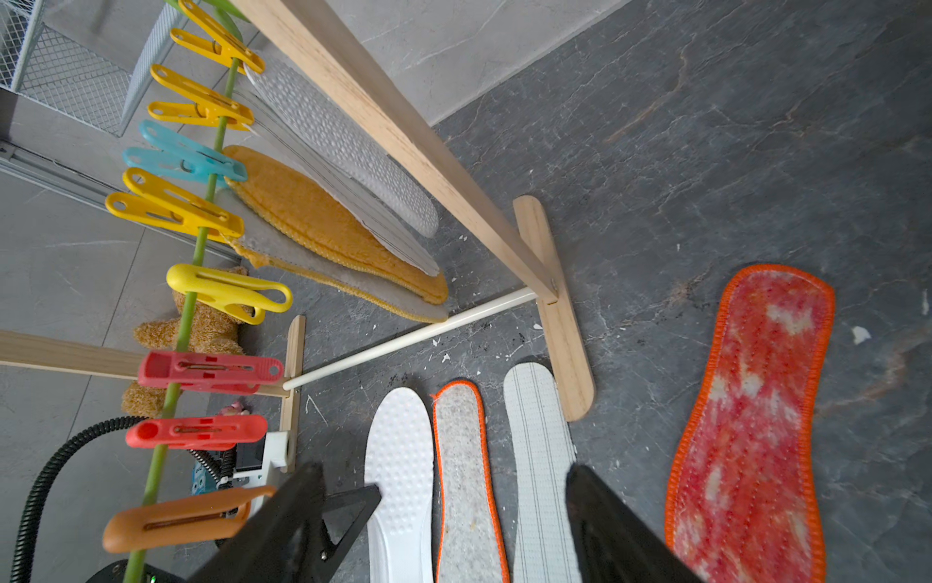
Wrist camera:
**Question:** Forward distance along the gripper's pointing direction, fingertips to the orange-yellow insole located at (328, 227)?
(a) 68.0 cm
(b) 34.8 cm
(c) 9.1 cm
(d) 17.8 cm
**Answer:** d

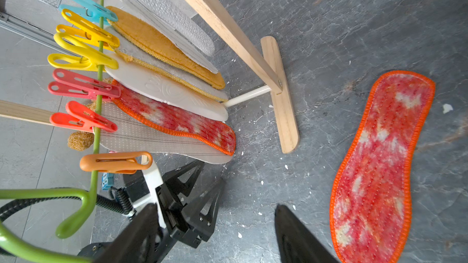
**Question:** Forward distance along the gripper's pointing direction, fingertips to the orange clip?
(a) 8.7 cm
(b) 3.6 cm
(c) 5.6 cm
**Answer:** c

